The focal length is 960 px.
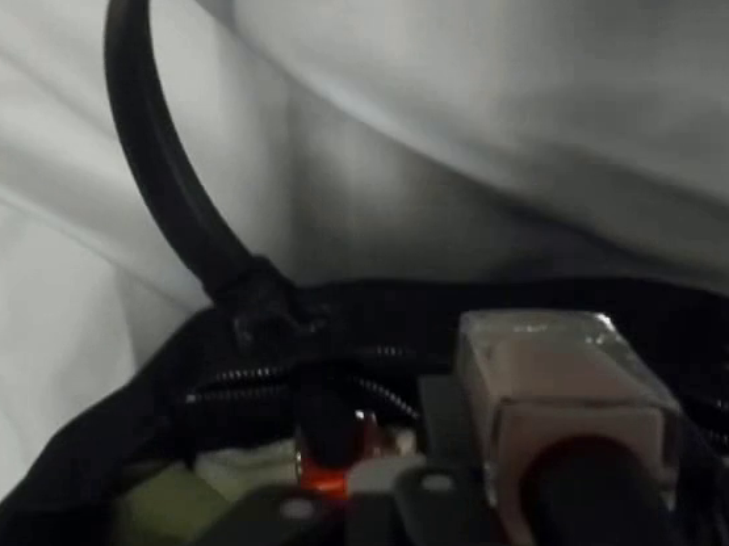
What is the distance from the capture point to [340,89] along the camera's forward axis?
11.57 inches

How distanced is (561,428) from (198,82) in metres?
0.201

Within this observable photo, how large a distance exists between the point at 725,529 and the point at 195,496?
22.7 cm

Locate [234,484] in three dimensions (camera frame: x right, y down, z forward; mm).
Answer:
(-44, 73, 327)

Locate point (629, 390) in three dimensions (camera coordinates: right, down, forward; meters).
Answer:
(0.041, 0.018, 0.147)

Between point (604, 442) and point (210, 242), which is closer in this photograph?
point (604, 442)

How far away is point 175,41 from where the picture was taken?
0.983 feet

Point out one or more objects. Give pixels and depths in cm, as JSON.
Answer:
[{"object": "pink bottle", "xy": [575, 394], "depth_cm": 14.4}]

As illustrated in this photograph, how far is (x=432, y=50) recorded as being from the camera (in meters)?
0.286

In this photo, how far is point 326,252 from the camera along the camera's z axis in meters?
0.327

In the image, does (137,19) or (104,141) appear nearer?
(137,19)

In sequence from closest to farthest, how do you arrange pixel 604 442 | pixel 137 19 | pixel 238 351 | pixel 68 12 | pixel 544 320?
1. pixel 604 442
2. pixel 544 320
3. pixel 137 19
4. pixel 238 351
5. pixel 68 12

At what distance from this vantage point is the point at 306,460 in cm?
30.2

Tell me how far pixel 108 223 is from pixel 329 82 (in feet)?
0.317

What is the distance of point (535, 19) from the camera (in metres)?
0.277

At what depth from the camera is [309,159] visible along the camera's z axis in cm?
31.2

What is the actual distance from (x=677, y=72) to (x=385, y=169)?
91 millimetres

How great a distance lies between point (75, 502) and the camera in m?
0.252
